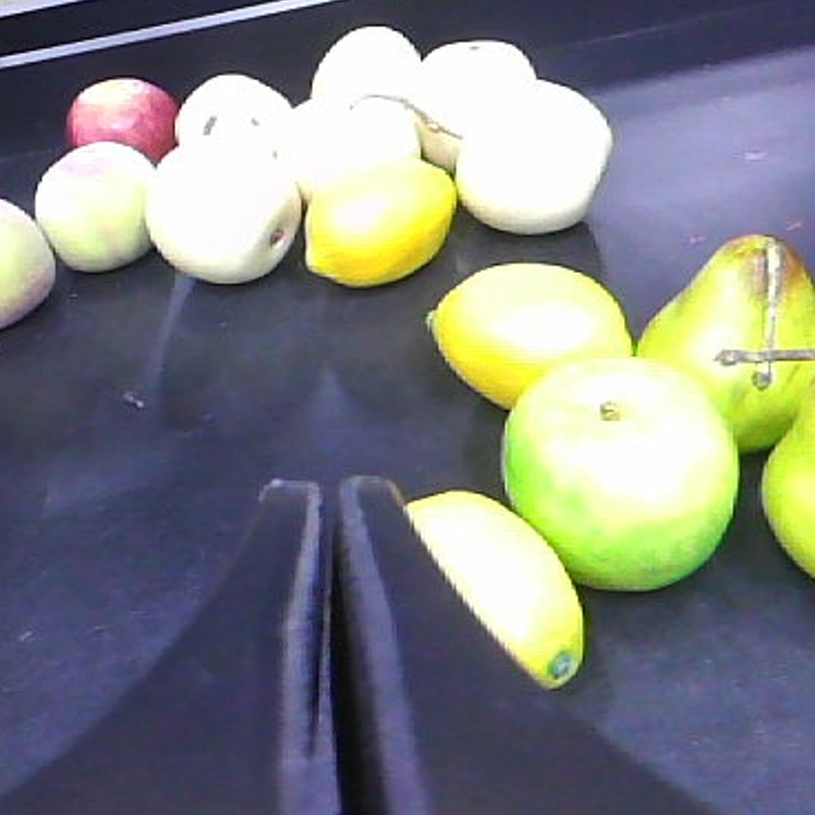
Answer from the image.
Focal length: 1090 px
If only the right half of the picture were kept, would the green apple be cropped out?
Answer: no
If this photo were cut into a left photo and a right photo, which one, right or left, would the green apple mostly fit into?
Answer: right
